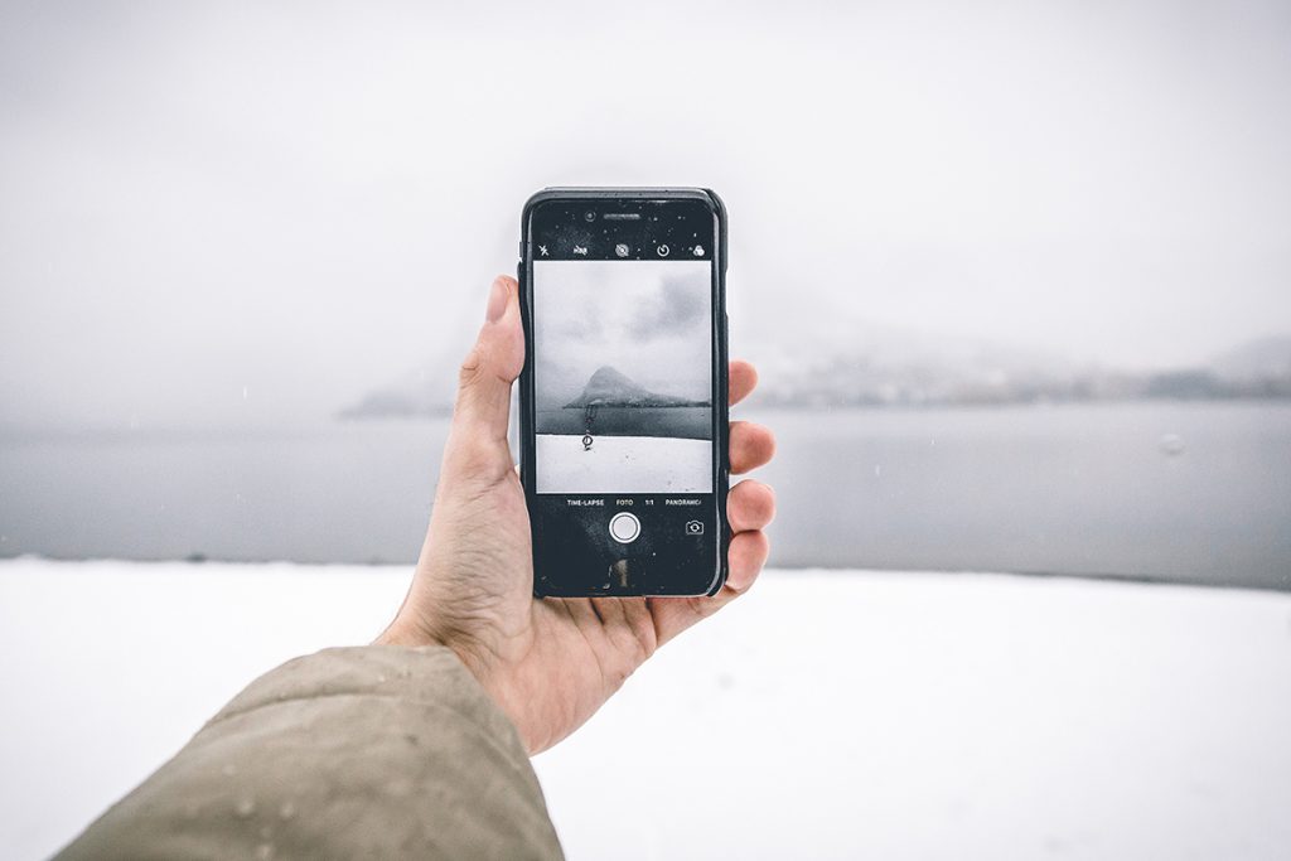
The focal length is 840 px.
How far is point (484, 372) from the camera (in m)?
0.274
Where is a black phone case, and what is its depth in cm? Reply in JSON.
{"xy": [717, 358], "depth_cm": 29.0}
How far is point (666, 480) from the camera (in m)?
0.288
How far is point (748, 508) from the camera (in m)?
0.288
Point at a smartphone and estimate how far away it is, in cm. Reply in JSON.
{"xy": [624, 390], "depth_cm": 28.7}
